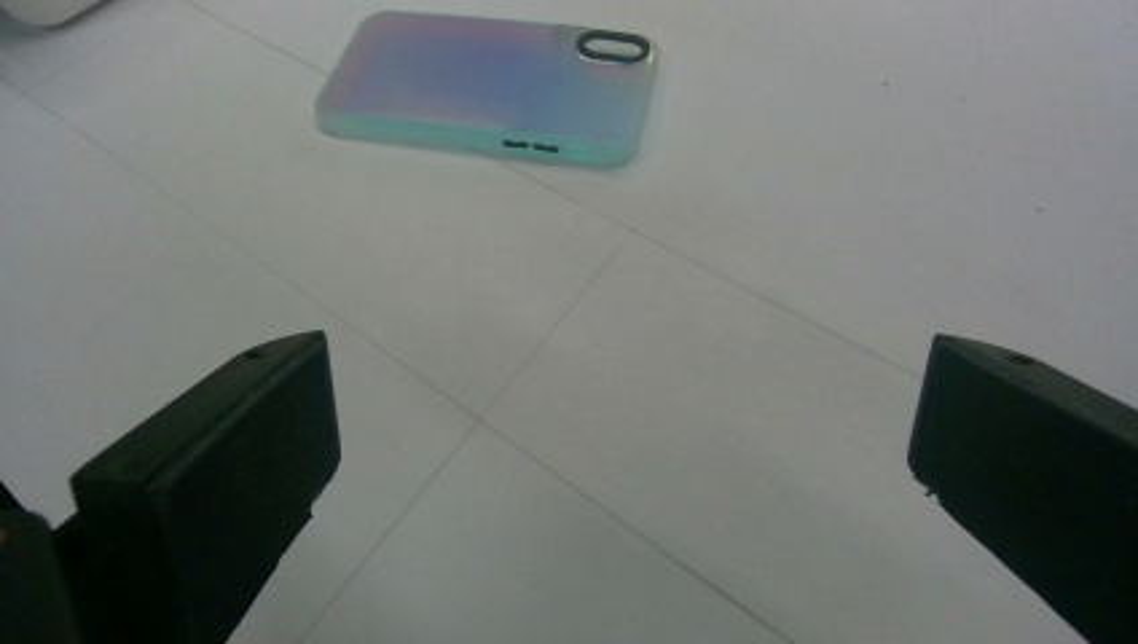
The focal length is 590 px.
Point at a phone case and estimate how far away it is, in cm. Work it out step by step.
Location: (508, 87)
Edges: (334, 70), (644, 101)
Apparent size = sqrt((644 - 334)^2 + (101 - 70)^2) = 312 px
True size ≈ 14.5 cm
Distance from the camera = focal length * true size / apparent size = 590 * 14.5 / 312 = 27.4 cm
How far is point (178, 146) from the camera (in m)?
0.267
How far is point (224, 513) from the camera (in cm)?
6.4
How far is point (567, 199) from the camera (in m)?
0.235
